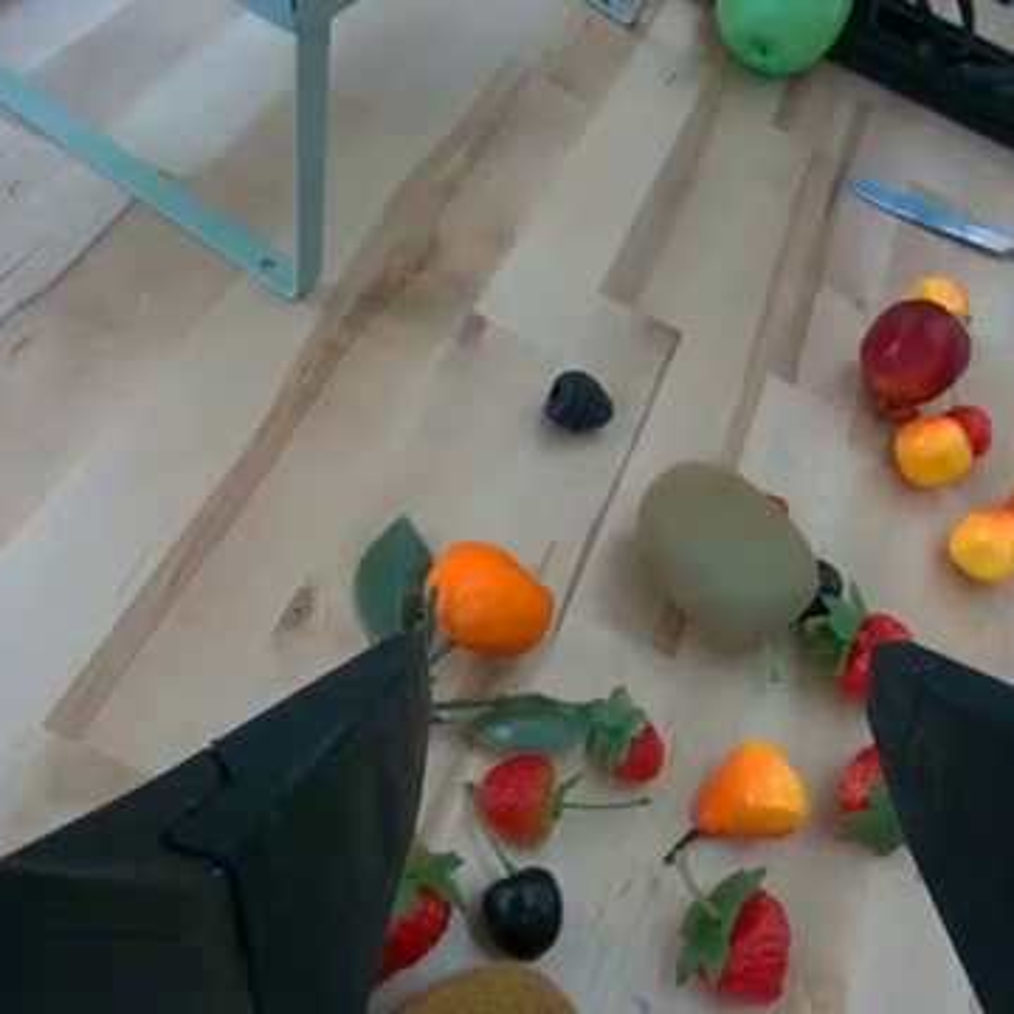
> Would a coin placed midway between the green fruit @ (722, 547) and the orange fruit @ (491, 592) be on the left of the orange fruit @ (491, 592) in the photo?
No.
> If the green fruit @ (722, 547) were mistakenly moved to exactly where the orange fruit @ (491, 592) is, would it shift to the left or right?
Left.
